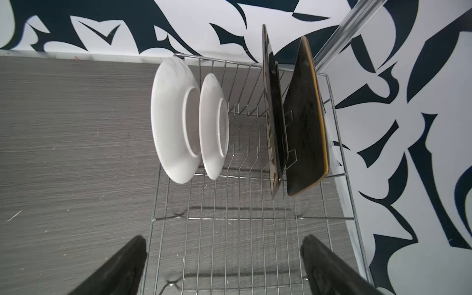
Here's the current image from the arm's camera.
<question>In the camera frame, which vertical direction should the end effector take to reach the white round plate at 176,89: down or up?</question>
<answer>up</answer>
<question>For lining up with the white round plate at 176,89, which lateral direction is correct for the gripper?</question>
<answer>left</answer>
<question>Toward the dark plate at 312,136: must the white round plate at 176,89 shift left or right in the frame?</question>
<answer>right</answer>
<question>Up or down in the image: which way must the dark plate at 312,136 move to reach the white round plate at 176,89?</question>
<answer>up</answer>
